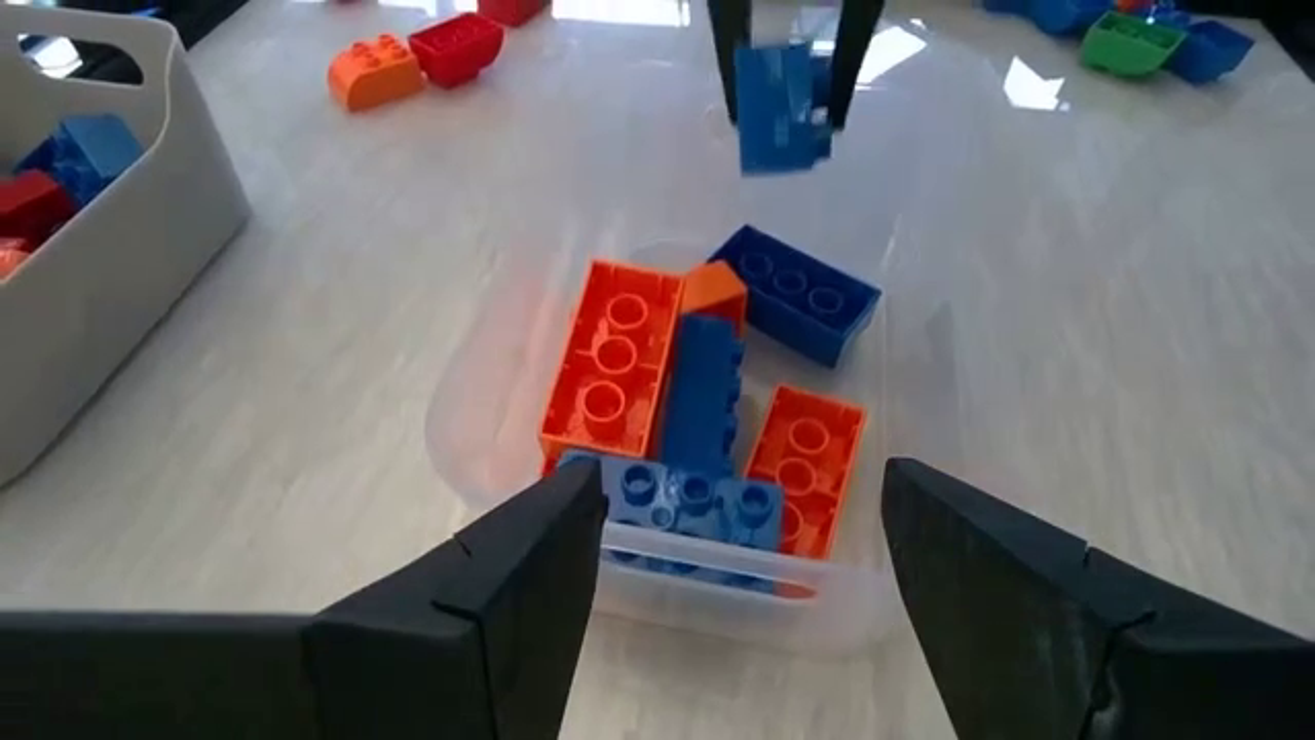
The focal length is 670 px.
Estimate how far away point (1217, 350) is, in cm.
27.9
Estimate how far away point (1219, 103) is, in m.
0.399
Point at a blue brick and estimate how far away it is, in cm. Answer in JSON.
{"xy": [701, 393], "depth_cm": 21.4}
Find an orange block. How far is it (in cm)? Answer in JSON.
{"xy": [377, 75], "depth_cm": 37.6}
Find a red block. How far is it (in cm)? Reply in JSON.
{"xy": [806, 449], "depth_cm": 22.4}
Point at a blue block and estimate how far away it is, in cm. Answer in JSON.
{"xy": [810, 305], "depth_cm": 25.2}
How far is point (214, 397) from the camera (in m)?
0.258
